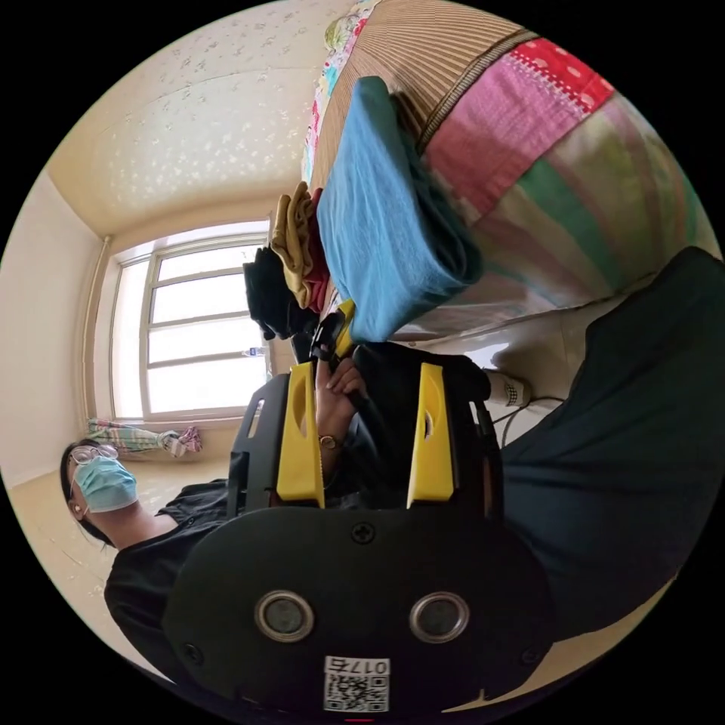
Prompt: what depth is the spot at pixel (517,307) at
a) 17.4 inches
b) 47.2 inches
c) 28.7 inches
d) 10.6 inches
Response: d

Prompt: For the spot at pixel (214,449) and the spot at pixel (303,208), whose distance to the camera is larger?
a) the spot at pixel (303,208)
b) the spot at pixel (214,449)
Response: b

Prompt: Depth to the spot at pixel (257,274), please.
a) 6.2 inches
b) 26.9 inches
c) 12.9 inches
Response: b

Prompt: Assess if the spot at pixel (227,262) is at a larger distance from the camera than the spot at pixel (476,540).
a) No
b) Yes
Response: b

